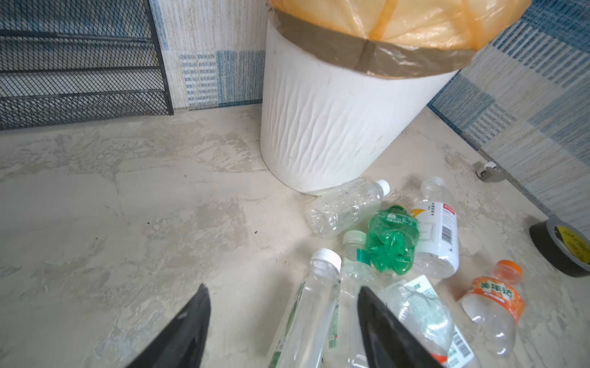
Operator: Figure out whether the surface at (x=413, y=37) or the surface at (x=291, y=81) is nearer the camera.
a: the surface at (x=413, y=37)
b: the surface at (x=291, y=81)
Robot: a
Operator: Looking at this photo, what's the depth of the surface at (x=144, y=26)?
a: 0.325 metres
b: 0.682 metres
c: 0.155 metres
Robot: a
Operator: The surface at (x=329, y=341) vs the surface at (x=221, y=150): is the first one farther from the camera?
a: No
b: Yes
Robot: a
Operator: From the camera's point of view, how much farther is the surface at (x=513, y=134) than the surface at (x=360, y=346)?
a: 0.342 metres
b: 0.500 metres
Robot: a
